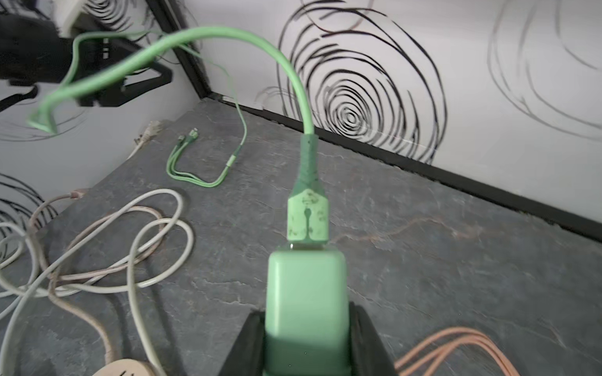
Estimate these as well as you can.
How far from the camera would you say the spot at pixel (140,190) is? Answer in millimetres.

About 488mm.

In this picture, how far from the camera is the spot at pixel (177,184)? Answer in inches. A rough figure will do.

About 19in.

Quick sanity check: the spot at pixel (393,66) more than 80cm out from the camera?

No.

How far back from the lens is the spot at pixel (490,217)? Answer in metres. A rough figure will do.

About 0.31m.

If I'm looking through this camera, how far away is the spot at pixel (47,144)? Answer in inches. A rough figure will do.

About 20in.

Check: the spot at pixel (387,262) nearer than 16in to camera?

Yes.

